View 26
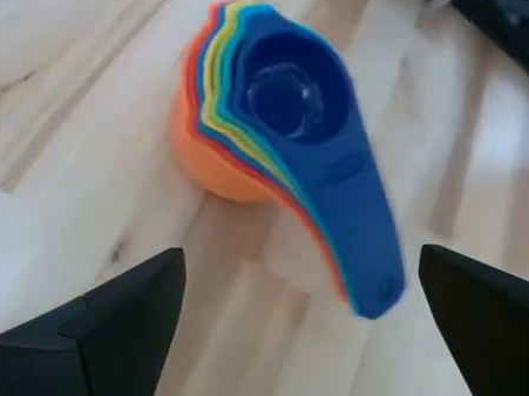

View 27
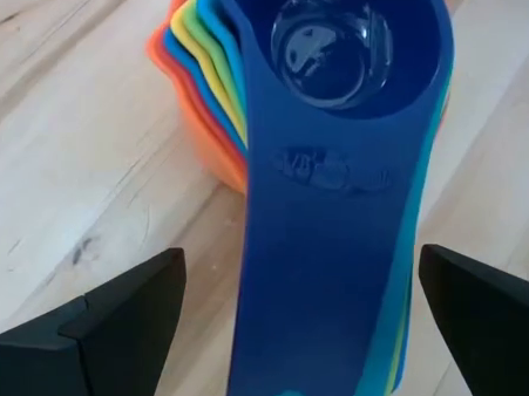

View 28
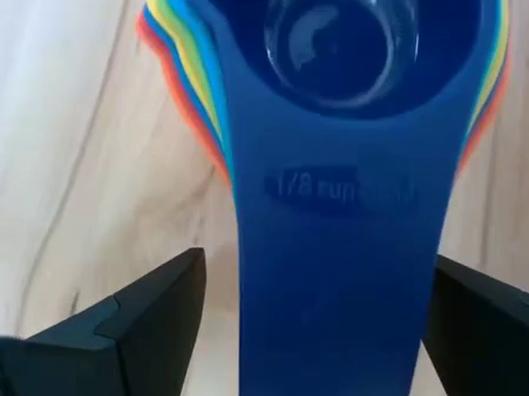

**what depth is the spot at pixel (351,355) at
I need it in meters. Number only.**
0.082

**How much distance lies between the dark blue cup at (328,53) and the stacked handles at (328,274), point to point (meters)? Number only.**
0.046

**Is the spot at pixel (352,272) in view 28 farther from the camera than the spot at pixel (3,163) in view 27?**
Nope.

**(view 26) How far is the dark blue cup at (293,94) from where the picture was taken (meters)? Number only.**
0.167

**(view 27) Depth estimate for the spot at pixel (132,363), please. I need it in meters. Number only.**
0.075

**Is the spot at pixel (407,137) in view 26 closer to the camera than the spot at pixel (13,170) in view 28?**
Nope.

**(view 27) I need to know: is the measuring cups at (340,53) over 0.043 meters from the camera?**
Yep.

